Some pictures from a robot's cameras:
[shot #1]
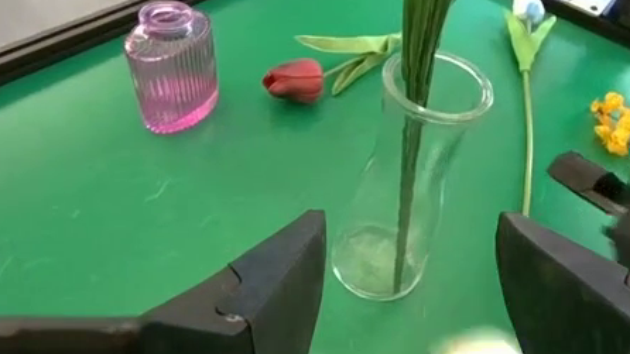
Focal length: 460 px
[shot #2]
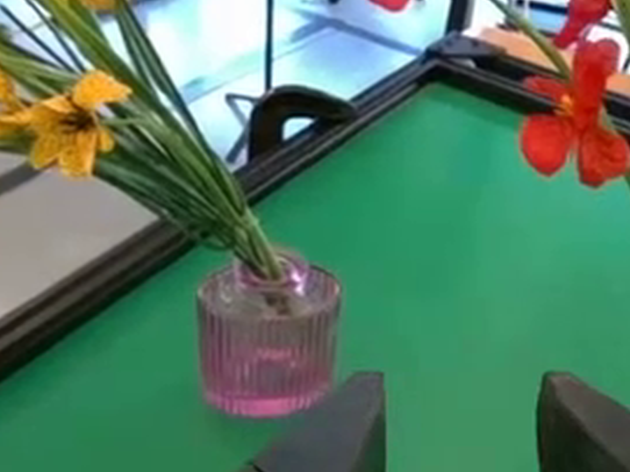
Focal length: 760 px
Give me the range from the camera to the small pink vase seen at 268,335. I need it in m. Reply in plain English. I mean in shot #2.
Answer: Maybe 0.335 m.
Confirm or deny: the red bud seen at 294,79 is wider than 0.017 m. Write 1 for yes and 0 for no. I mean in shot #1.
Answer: 1
